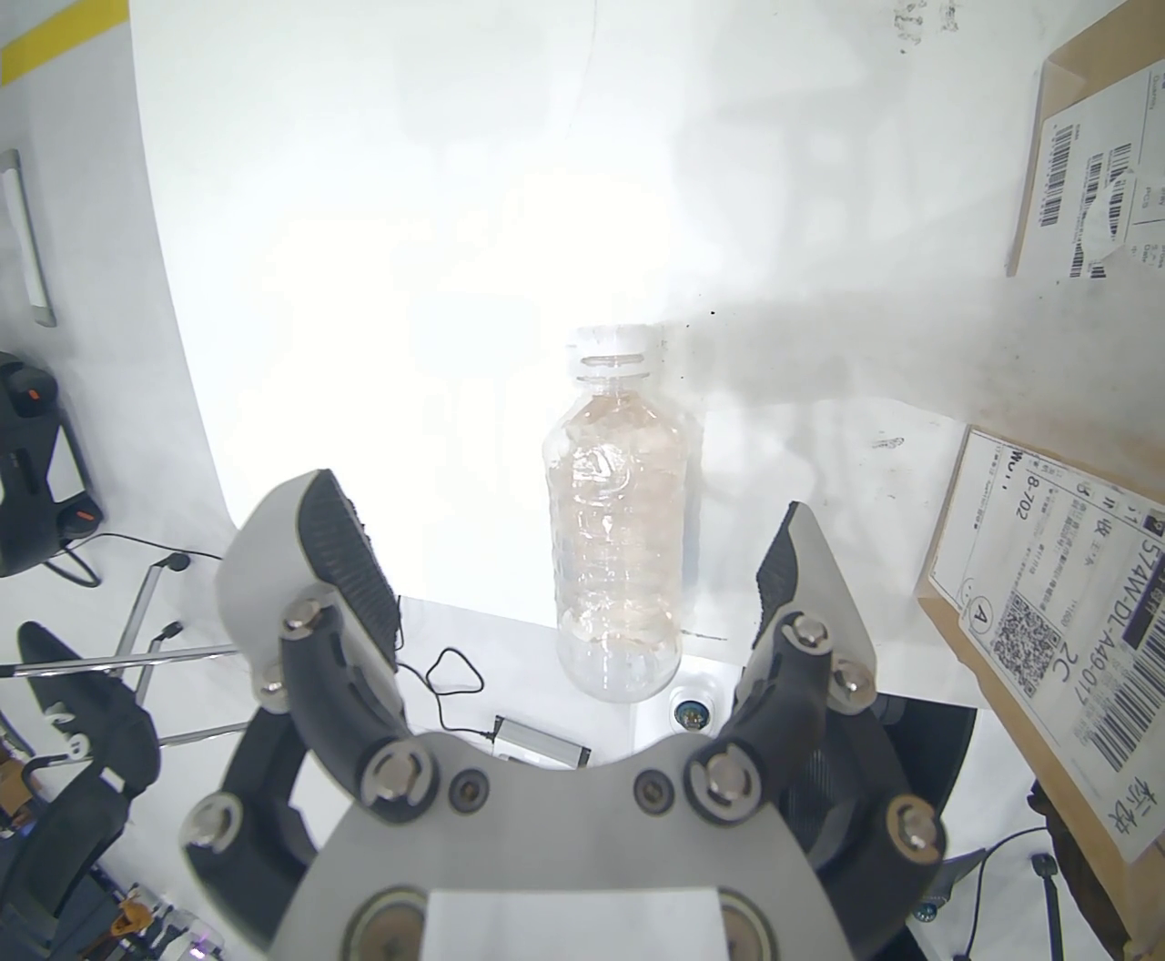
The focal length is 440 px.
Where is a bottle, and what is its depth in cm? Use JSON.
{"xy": [616, 455], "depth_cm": 19.1}
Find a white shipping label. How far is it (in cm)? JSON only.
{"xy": [1041, 551], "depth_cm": 14.8}
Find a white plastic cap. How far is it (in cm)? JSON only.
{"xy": [608, 361], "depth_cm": 17.8}
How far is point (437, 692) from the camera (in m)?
1.283
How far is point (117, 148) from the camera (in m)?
0.939
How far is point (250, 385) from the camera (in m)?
0.283
